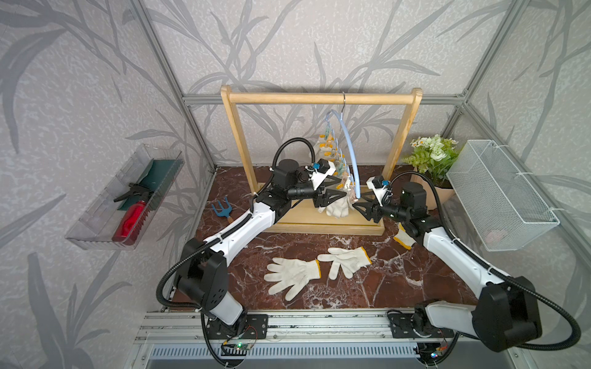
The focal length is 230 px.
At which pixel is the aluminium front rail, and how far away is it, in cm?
(319, 327), 76.4 cm
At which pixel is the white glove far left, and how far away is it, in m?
(295, 275), 0.855 m
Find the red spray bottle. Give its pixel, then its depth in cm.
(129, 224), 60.1 cm
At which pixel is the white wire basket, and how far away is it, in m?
(502, 206), 0.648 m
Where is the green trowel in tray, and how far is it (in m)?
(158, 174), 0.771 m
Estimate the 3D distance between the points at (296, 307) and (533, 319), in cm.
62.3
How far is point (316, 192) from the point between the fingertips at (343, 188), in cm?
10.6
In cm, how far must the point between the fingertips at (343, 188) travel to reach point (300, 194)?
14.5
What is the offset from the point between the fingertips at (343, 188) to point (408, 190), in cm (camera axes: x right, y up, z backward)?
17.1, -0.5, 8.5
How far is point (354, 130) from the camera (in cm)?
111.9
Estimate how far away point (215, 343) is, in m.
0.72
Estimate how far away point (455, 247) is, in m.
0.52
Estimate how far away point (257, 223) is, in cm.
54.4
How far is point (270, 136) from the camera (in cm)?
113.1
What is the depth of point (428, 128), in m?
1.10
